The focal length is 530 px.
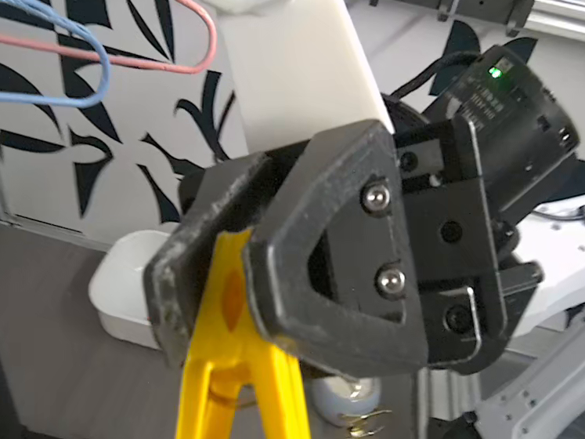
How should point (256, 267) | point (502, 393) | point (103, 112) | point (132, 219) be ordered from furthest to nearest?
point (132, 219) > point (103, 112) > point (502, 393) > point (256, 267)

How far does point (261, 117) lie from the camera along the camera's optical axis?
180mm

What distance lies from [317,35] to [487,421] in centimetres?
47.7

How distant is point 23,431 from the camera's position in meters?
0.545

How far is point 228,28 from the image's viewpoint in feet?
0.558

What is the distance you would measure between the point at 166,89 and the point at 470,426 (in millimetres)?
543

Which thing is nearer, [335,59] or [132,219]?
[335,59]

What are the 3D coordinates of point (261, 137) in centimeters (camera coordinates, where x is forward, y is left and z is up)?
(18.3, 1.1, 2.6)

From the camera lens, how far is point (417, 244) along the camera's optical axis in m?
0.164

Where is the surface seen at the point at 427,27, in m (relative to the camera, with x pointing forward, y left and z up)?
(0.634, -0.154, 0.204)

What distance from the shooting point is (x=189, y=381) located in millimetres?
97

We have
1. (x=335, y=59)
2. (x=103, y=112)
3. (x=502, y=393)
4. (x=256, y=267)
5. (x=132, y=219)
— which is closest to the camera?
(x=256, y=267)

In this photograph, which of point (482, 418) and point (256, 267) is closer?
point (256, 267)

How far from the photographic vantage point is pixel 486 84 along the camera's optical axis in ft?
0.722

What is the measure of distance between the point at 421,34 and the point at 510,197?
0.460m

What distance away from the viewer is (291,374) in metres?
0.096

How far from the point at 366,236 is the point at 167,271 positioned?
0.210 feet

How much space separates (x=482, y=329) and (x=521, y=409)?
1.310ft

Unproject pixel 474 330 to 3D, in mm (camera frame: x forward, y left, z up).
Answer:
(151, -52, -30)

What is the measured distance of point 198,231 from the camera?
0.105 meters

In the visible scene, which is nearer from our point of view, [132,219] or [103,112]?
[103,112]

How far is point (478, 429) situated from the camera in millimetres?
536

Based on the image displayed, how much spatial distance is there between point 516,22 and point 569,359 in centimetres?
33.7
